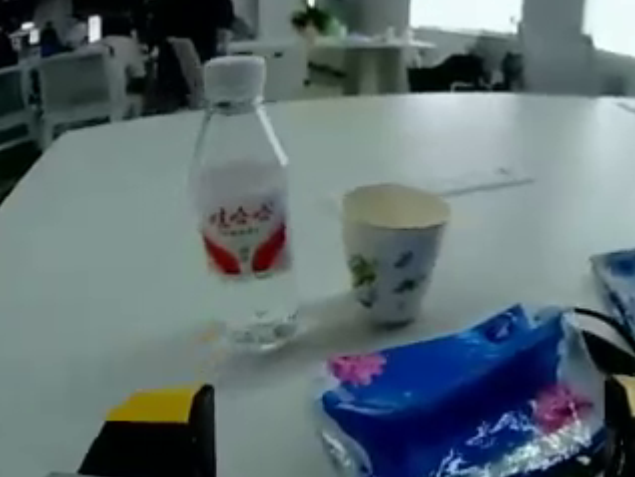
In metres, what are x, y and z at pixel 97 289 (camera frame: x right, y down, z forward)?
(-0.192, 0.046, 0.332)

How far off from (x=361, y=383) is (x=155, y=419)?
152 millimetres

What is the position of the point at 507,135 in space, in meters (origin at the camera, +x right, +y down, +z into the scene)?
(0.347, -0.190, 0.711)

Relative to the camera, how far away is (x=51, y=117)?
2.02m

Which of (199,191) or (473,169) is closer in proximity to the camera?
(199,191)

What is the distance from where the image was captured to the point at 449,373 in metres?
0.21

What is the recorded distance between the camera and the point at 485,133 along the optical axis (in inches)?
28.40

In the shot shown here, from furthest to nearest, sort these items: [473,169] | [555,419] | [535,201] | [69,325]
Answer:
1. [473,169]
2. [535,201]
3. [69,325]
4. [555,419]

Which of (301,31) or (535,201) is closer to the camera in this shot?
(535,201)

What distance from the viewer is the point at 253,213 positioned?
0.22 meters

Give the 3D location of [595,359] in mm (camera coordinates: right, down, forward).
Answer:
(175, 83, 225)

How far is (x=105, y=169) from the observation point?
0.59m

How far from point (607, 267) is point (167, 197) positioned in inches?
18.74

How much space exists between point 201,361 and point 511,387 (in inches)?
7.38

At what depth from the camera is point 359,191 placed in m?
0.29

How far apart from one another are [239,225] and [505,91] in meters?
2.60

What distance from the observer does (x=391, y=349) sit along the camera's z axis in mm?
248

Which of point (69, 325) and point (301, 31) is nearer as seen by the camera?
point (69, 325)

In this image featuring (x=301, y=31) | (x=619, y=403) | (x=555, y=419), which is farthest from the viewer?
(x=301, y=31)

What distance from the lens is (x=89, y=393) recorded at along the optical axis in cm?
23.4

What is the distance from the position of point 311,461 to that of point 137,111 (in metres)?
2.54

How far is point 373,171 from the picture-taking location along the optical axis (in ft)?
1.81

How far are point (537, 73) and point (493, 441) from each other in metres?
1.46
